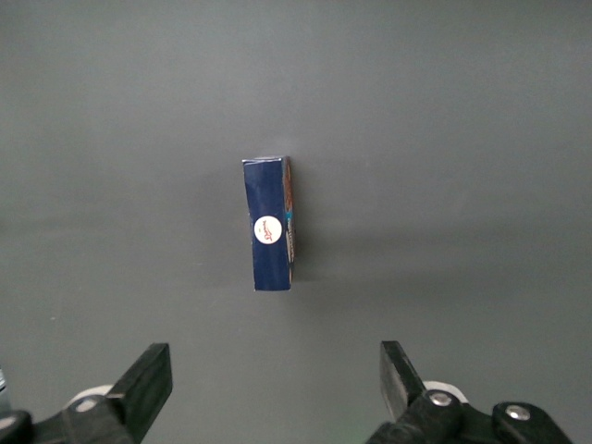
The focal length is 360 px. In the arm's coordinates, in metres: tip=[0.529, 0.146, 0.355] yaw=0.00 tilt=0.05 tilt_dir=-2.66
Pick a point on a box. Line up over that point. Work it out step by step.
Box: at (269, 238)
Spot straight below the gripper: (299, 216)
Gap right in the image ≈ -0.029 m
Gap up in the image ≈ -0.004 m
Image right, in the arm's axes = (cos(yaw), sin(yaw)) = (cos(0.00), sin(0.00)) = (1.000, 0.000)
Image up, in the arm's axes = (-sin(yaw), cos(yaw)) = (0.000, 1.000)
Move = gap right × image right + gap up × image up = -0.029 × (1.000, 0.000) + (-0.004) × (0.000, 1.000) = (-0.029, -0.004) m
Goal = tip + move = (0.529, 0.146) + (-0.029, -0.004) = (0.500, 0.142) m
Length of the move = √((-0.029)² + (-0.004)²) = 0.029 m
Lined up already (within 0.02 m)? 0.029 ≥ 0.02, so no
